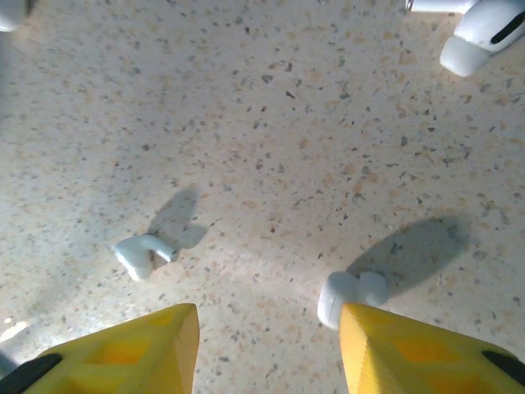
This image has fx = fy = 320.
Which way, up or down in its own camera frame, should the end effector shift to point directly at the white earbud at (493, 24)? Up, in its own frame.
I need to center on the white earbud at (493, 24). Shift left or right? Right, as far as I can tell.
Along the direction of approach, how far does the white earbud at (493, 24) lie ahead of the tips? 1.1in in the pointing direction.
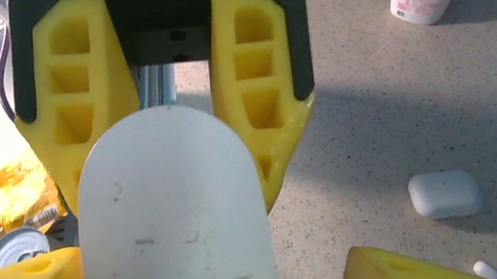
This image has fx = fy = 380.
I need to center on the smaller white case at (444, 194). Shift left or right? Right, as far as I can tell.
Along the direction of approach, how far does the smaller white case at (444, 194) lie ahead of the tips? 8.6in in the pointing direction.
